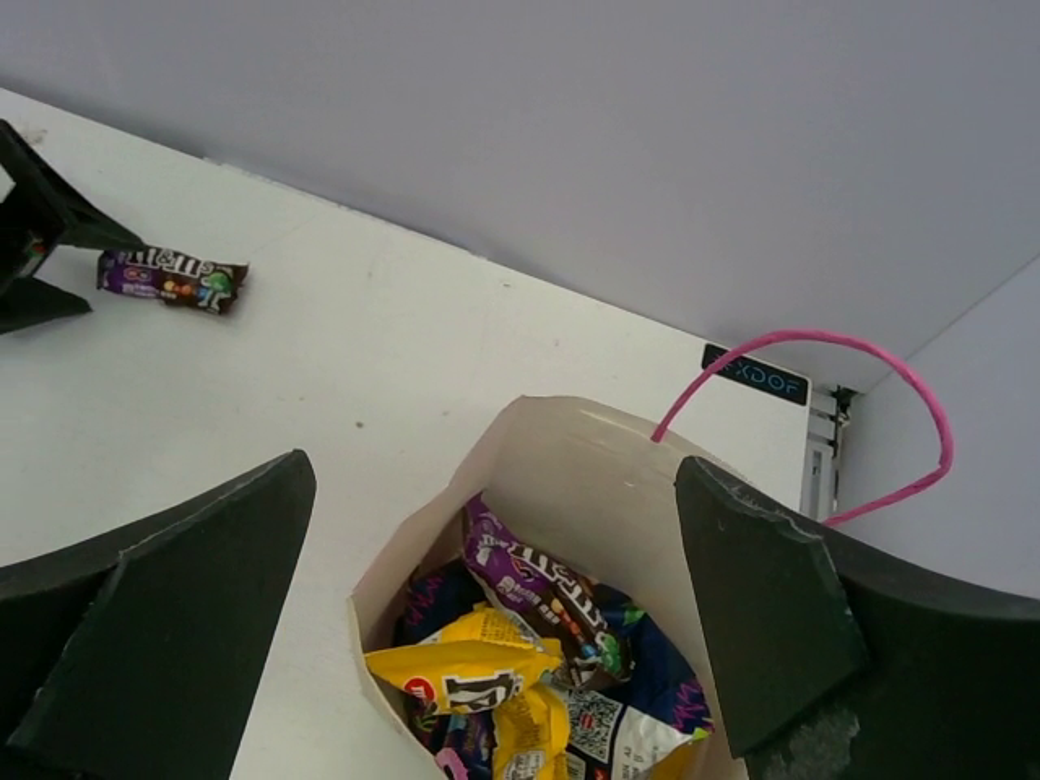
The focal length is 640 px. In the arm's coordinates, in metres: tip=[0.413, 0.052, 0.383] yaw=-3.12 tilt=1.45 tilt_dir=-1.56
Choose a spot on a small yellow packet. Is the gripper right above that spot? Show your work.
Small yellow packet: at (532, 723)
Where the gripper would land: (449, 636)
Error right in the picture ≈ 0.047 m
Error up in the picture ≈ -0.033 m
Picture right, in the arm's axes = (cos(yaw), sin(yaw)) = (cos(-3.12), sin(-3.12)) = (-1.000, -0.022)
Picture up, in the arm's axes = (-sin(yaw), cos(yaw)) = (0.022, -1.000)
Move = error right × picture right + error up × picture up = 0.047 × (-1.000, -0.022) + (-0.033) × (0.022, -1.000) = (-0.048, 0.032) m
Goal = tip + move = (0.413, 0.052) + (-0.048, 0.032) = (0.365, 0.084) m
Distance to move = √((-0.048)² + 0.032²) = 0.058 m
Lined up (within 0.02 m)? 0.058 ≥ 0.02, so no
